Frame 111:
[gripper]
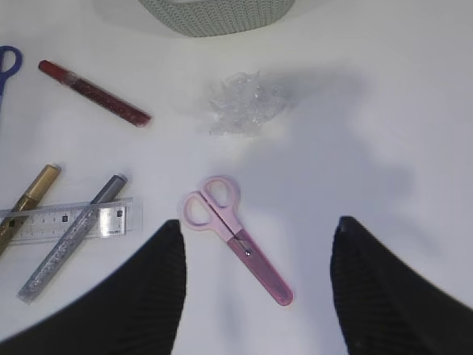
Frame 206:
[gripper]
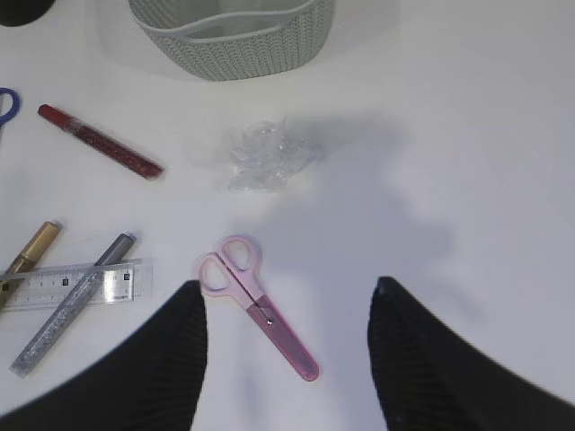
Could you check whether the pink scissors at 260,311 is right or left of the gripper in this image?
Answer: left
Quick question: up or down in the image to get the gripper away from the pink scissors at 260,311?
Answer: up
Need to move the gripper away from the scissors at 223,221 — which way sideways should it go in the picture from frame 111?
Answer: right
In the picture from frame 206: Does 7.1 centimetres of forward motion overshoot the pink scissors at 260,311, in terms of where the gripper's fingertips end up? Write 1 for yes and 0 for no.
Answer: 0
